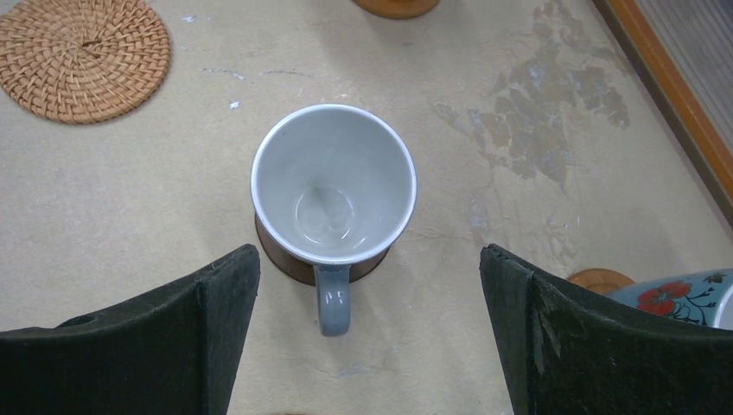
**Find the depth of the spot at pixel column 300, row 139.**
17.2 cm

**Where along the depth axis is the spot at pixel column 311, row 258, counting from the camera?**
14.8 cm

**If I'm looking through this camera, how far away is the spot at pixel column 602, row 269?**
27.1 cm

**40 cm: is the spot at pixel column 565, row 263 farther than that from the camera? (Y/N)**
N

**Would you say the spot at pixel column 472, row 297 or the spot at pixel column 516, row 110 is farther from the camera?**
the spot at pixel column 516, row 110

**Estimate the camera's range to the spot at pixel column 420, row 150.**
26.9 cm

